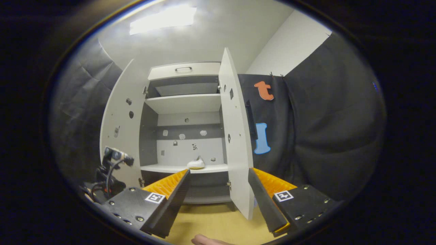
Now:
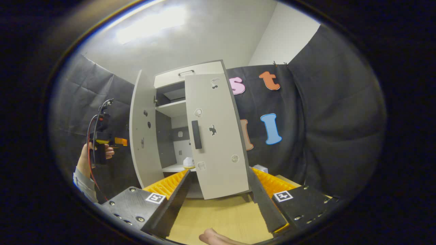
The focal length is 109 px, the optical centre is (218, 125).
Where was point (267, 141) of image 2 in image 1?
[256, 151]
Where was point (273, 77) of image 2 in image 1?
[268, 87]
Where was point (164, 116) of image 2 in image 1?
[152, 111]
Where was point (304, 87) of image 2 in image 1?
[297, 100]
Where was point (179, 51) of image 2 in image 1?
[180, 52]
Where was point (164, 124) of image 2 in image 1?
[150, 120]
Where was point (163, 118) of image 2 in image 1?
[150, 113]
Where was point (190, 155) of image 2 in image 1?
[173, 157]
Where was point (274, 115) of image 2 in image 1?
[264, 124]
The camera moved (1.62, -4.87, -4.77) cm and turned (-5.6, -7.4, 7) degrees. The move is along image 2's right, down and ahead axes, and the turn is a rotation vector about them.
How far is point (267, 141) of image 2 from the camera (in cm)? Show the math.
In image 1: (256, 151)
Lens distortion: too large to triangulate
Depth by eye: about 91.3 cm
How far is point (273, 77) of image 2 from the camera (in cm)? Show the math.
In image 1: (268, 87)
Lens distortion: too large to triangulate
Depth by eye: about 97.3 cm
